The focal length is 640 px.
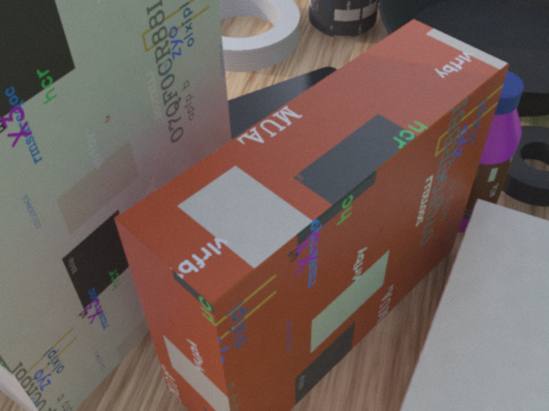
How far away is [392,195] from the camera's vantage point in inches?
12.43

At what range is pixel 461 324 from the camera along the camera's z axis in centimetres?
35.6

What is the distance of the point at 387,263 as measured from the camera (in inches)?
14.44

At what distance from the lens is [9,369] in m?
0.317

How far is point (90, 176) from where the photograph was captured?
0.304 m

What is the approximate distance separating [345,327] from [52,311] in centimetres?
16.0

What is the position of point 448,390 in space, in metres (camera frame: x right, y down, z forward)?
(0.090, 0.095, 0.330)

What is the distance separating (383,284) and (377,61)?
0.130 meters

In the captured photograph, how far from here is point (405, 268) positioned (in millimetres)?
398

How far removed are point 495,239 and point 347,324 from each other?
0.108 metres

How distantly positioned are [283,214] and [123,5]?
0.367 ft

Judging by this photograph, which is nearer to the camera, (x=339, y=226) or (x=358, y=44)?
(x=339, y=226)

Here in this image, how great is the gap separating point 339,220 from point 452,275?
0.125 meters

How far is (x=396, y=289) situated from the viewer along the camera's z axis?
0.408 metres

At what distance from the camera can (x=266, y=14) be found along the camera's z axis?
652 mm

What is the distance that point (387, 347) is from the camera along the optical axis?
407 millimetres

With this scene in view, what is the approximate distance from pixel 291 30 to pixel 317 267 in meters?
0.362

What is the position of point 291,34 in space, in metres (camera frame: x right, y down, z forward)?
(0.016, -0.160, 0.602)

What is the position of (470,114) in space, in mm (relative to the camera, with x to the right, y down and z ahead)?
(102, -48, 335)
